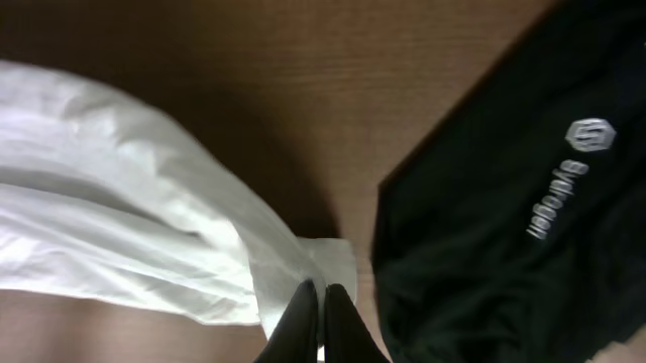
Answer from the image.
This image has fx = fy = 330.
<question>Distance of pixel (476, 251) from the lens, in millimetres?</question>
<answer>263</answer>
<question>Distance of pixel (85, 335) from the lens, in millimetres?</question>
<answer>358</answer>
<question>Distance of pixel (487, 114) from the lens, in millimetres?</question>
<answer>239</answer>
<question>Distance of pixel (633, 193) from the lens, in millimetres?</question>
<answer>223</answer>
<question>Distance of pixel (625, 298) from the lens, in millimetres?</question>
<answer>244</answer>
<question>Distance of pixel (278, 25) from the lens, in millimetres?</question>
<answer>243</answer>
